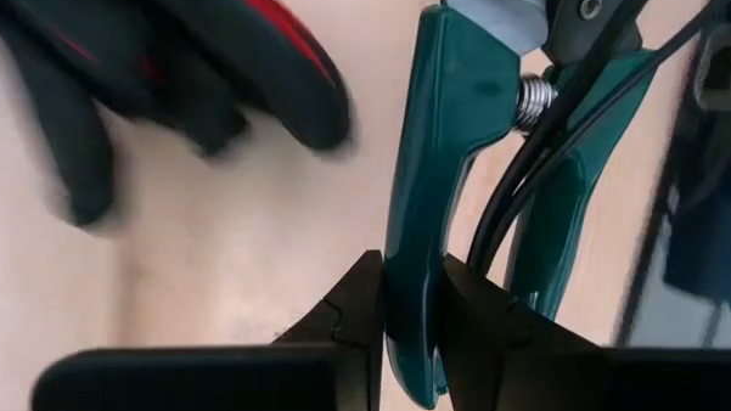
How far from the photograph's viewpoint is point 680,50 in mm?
267

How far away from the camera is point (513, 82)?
0.074 meters

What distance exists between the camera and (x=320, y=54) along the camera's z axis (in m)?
0.138

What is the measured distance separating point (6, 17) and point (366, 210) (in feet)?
0.511

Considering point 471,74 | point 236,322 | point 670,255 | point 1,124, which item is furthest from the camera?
point 670,255

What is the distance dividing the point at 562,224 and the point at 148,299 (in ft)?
0.599

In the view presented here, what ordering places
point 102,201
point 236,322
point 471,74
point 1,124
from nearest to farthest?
point 471,74
point 102,201
point 1,124
point 236,322

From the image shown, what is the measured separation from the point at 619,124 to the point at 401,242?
53 millimetres

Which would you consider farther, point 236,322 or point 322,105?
point 236,322

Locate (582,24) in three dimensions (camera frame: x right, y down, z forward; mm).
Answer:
(41, -34, 73)

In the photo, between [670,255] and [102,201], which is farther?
[670,255]

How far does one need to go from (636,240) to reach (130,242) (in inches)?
13.02

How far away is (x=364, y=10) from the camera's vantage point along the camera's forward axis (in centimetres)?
19.3

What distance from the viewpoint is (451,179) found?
0.260 feet

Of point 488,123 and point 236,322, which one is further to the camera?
point 236,322

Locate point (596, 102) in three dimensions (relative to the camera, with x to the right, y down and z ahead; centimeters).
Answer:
(4.8, -2.1, 7.9)

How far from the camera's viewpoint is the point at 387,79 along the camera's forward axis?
0.669ft

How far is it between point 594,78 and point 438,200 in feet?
0.124

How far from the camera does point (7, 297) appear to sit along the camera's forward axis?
0.557ft

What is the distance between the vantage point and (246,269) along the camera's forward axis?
0.200m

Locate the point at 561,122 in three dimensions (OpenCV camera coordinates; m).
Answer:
(0.040, -0.017, 0.078)

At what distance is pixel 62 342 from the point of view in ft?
0.590

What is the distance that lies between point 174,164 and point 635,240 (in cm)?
31.4
